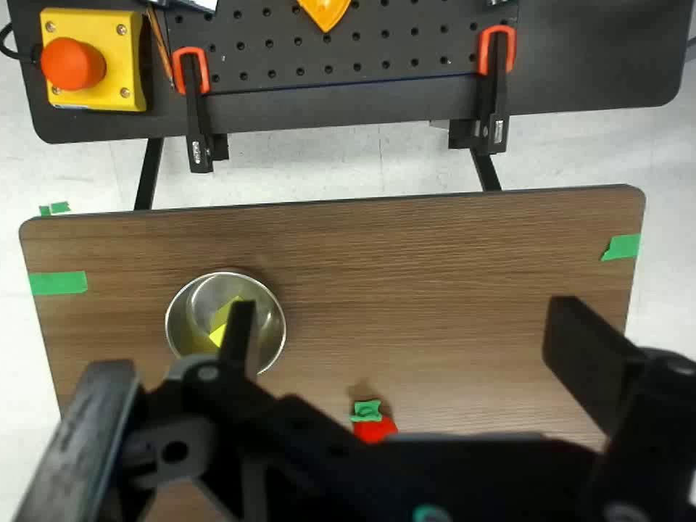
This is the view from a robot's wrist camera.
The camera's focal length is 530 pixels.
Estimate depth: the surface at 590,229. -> It's roughly 547 millimetres from the lens.
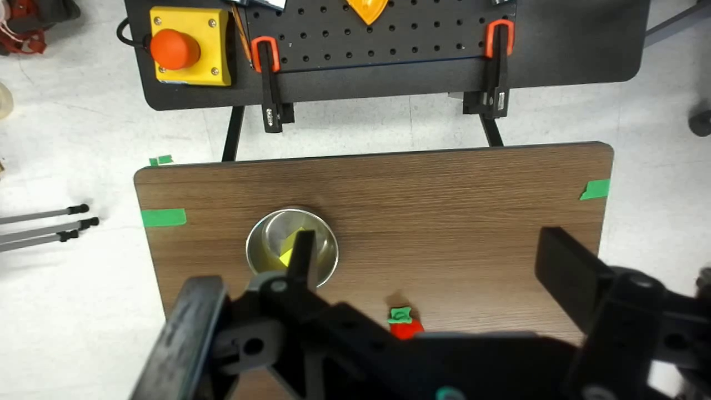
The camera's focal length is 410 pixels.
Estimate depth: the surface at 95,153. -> It's roughly 1247 millimetres from the lens.
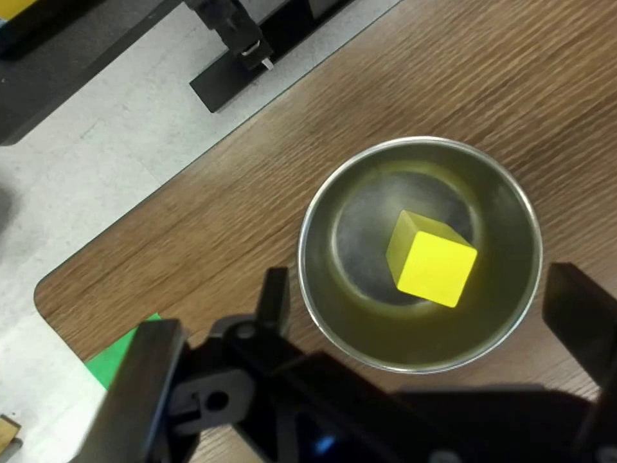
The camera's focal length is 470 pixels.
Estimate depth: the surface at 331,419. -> It's roughly 81 millimetres from the lens.
